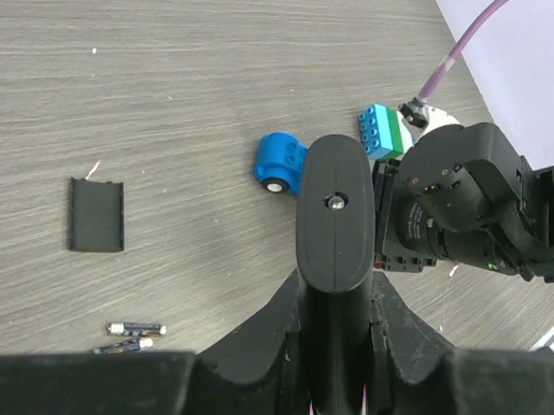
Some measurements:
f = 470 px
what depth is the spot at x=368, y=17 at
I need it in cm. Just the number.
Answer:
70.7
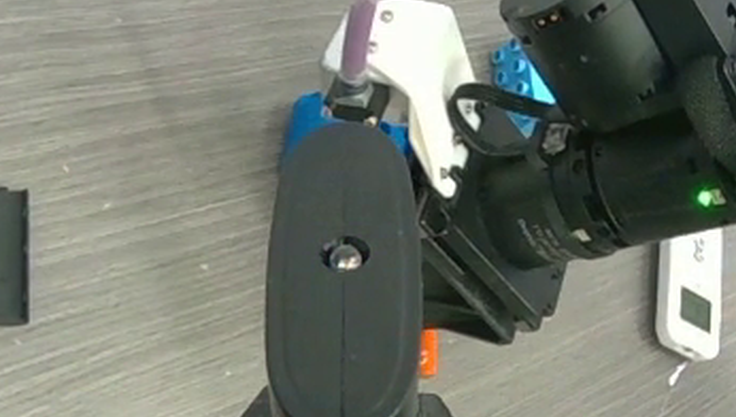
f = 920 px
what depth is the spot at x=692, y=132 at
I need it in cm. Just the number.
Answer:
32.8
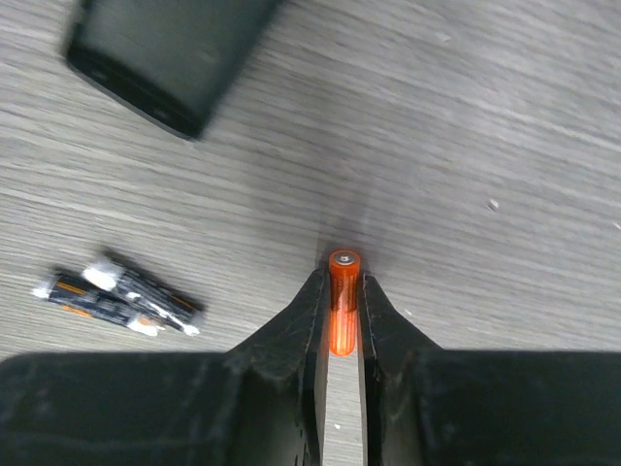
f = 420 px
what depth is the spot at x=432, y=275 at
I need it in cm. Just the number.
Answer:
14.8
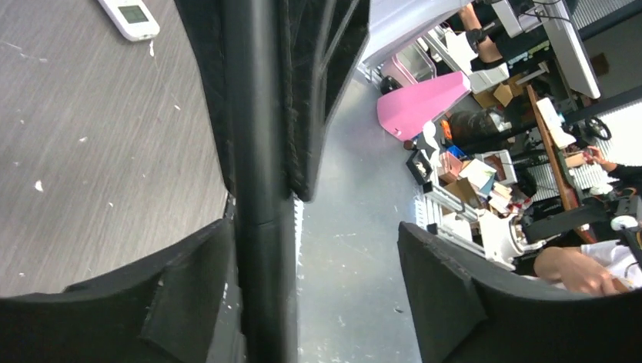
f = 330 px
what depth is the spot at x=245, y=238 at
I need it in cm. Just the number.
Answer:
8.9
